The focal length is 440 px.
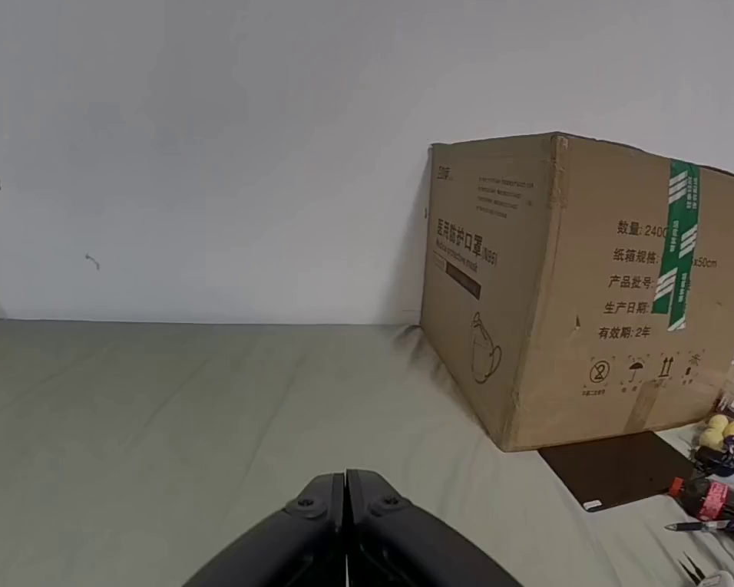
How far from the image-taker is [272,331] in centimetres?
109.6

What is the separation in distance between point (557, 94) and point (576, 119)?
0.094 meters

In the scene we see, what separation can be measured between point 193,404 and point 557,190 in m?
0.694

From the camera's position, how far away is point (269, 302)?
1173 mm

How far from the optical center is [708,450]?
59.2 cm

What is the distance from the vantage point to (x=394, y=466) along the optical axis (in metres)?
0.619

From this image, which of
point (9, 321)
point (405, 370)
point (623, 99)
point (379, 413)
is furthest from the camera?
point (623, 99)

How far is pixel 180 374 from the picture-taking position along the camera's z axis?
84.3cm

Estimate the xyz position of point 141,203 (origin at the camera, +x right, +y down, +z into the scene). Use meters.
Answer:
(-0.595, -0.237, 1.039)

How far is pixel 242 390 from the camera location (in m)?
0.806

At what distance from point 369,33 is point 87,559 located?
47.59 inches

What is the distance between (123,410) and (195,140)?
0.688 m

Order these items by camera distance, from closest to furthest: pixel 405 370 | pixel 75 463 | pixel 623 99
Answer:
pixel 75 463
pixel 405 370
pixel 623 99

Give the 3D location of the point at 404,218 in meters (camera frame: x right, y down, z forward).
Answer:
(0.101, -0.202, 1.161)

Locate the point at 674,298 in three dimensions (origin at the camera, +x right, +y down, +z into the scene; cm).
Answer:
(52.3, 0.9, 62.7)

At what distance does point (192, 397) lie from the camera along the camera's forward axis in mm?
764

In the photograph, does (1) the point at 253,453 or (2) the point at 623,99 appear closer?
(1) the point at 253,453

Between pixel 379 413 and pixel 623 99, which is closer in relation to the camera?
pixel 379 413

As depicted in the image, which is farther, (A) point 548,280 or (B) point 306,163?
(B) point 306,163

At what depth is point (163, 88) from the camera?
962mm

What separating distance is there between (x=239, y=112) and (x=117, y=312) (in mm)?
651

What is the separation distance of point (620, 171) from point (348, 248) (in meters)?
0.742

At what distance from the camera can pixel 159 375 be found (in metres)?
0.823
